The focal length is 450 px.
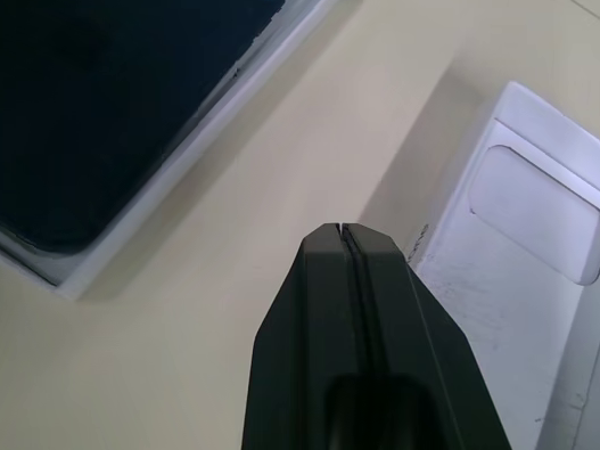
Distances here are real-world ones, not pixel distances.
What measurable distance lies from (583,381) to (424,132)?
12.1 centimetres

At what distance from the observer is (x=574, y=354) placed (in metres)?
0.19

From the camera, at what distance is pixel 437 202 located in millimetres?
180

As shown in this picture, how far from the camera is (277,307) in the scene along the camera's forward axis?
70 mm

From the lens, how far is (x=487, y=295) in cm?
18.4

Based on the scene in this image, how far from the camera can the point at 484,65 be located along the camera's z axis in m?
0.21

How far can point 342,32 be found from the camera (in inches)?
7.62

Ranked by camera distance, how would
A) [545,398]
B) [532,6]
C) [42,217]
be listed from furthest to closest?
[532,6], [545,398], [42,217]

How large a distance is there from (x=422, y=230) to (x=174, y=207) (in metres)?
0.09

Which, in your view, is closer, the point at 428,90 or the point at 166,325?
the point at 166,325

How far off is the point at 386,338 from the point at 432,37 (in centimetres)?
18.5

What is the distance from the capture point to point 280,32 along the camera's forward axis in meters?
0.18

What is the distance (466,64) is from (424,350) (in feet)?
0.60

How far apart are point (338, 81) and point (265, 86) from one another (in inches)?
1.25

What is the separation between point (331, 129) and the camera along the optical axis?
0.18 metres

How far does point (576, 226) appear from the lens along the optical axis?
7.97 inches

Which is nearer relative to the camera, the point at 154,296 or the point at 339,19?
the point at 154,296

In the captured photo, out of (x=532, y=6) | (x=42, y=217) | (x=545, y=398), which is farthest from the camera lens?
(x=532, y=6)

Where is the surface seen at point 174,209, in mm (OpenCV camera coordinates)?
(-43, -6, 155)

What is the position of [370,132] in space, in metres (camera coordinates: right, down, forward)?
(0.029, -0.038, 0.185)

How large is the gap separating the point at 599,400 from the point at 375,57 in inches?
6.59

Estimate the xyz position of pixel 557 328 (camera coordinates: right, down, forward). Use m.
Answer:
(0.108, 0.044, 0.188)
